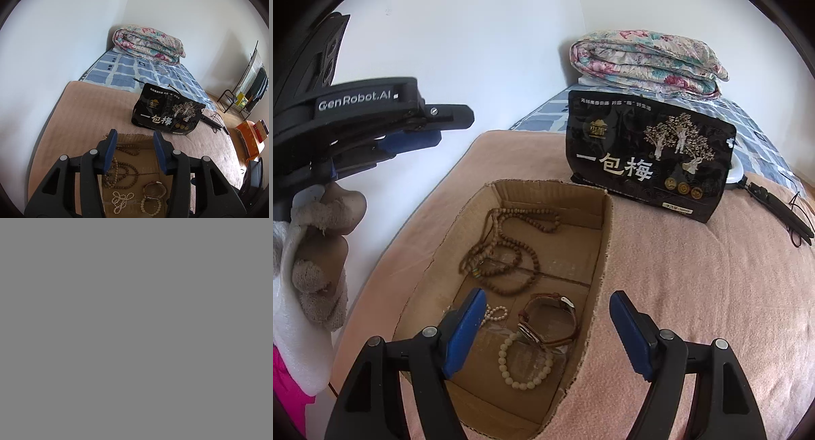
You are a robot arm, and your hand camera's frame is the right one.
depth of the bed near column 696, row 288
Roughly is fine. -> 19 cm
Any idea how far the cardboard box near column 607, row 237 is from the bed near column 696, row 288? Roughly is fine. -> 13 cm
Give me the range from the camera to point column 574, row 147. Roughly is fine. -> 28 cm
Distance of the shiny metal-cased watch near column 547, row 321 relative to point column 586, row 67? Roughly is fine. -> 100 cm
